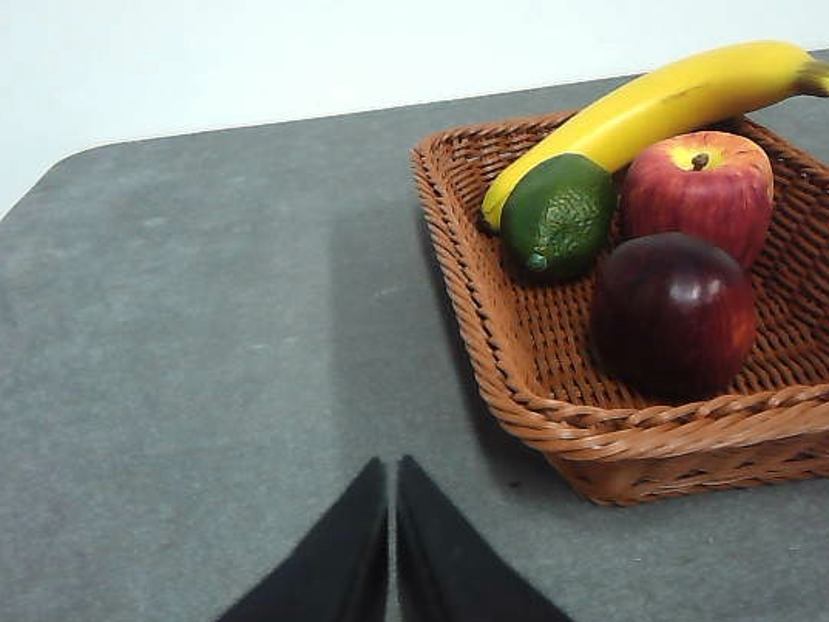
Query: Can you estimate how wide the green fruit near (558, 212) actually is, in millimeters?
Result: 53 mm
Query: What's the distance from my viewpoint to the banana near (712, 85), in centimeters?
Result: 38.4 cm
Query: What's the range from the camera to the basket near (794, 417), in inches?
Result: 8.1 in
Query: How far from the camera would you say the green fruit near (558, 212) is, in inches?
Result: 13.7 in
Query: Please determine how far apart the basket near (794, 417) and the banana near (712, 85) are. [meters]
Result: 0.242 m
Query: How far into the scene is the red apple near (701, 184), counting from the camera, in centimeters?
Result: 31.6 cm
